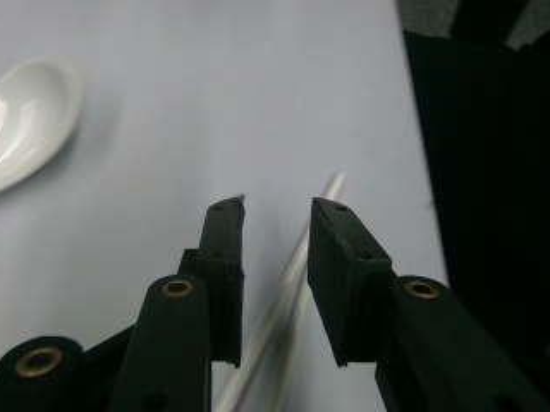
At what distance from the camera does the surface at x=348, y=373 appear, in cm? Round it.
around 13 cm
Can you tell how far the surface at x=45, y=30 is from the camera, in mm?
around 179 mm
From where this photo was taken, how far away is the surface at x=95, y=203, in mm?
around 145 mm
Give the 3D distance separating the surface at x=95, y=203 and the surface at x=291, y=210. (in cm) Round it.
around 8 cm
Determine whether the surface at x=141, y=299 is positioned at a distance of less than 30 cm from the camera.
yes
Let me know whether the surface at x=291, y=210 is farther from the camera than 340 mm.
no
